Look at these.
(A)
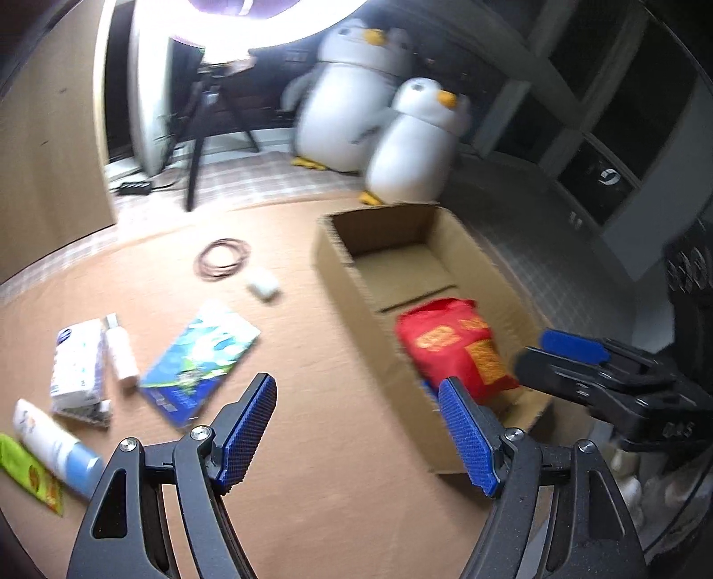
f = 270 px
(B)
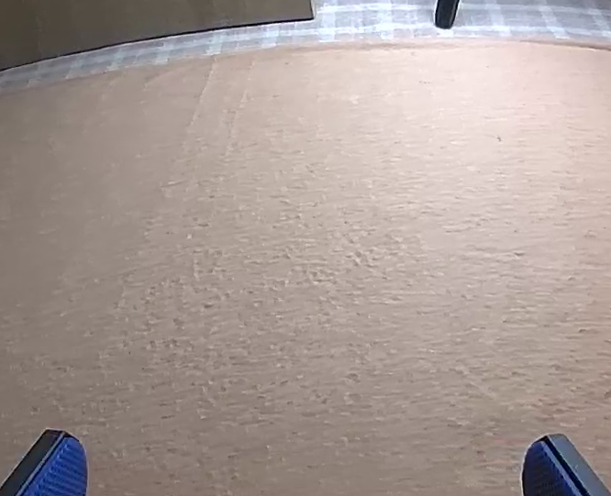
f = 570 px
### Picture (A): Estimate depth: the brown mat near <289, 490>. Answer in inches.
The camera is 6.7 inches from the brown mat near <289, 490>.

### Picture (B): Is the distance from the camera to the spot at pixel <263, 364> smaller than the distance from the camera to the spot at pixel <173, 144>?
Yep.

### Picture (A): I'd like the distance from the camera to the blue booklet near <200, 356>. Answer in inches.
That's 7.9 inches.

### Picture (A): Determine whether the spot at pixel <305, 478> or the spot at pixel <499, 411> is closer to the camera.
I'd say the spot at pixel <305, 478>.

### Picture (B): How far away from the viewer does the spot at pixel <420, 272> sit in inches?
That's 11.2 inches.

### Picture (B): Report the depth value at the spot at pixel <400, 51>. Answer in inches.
Maybe 16.3 inches.

